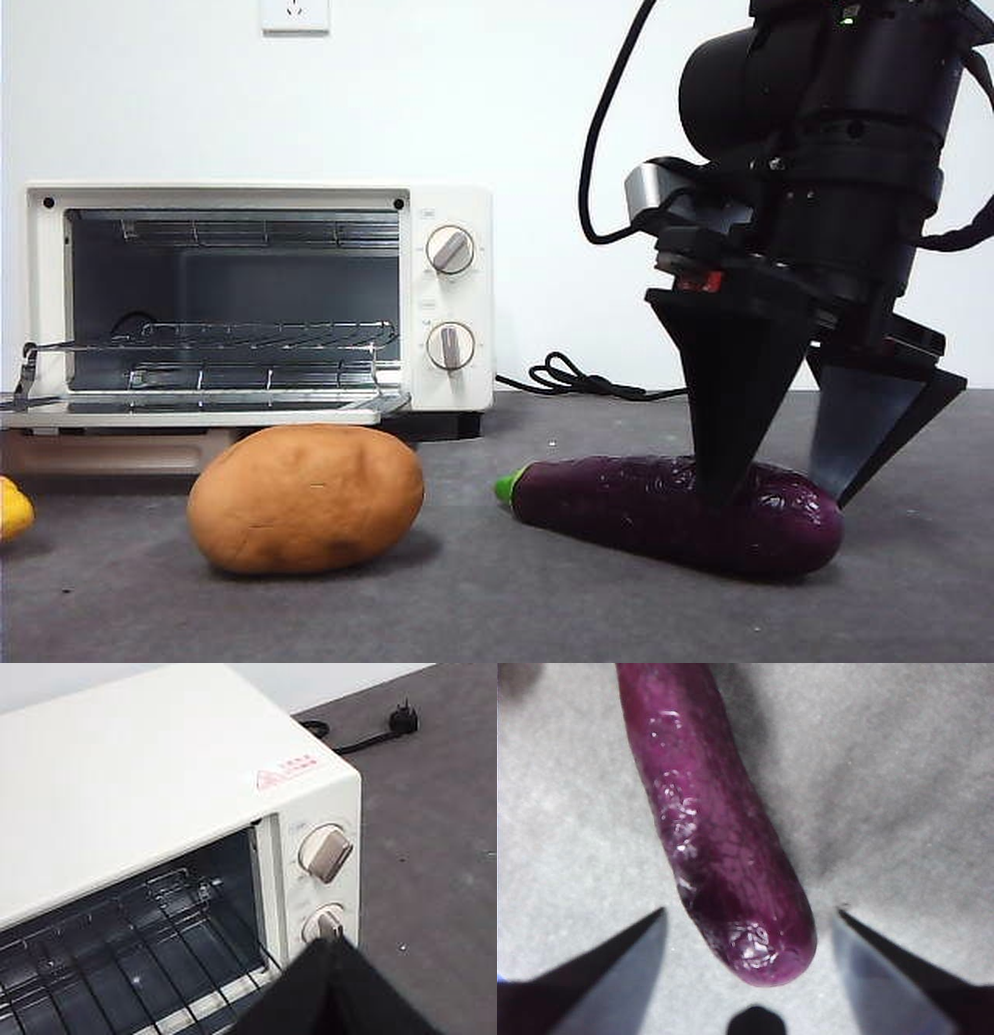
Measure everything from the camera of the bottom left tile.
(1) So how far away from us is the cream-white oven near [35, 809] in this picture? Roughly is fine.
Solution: 47 cm
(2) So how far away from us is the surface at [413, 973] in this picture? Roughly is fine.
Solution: 60 cm
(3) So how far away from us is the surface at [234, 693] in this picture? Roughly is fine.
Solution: 56 cm
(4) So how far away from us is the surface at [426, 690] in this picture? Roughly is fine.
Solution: 94 cm
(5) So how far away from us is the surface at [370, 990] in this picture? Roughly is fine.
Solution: 11 cm
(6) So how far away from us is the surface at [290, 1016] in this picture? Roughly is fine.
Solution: 10 cm
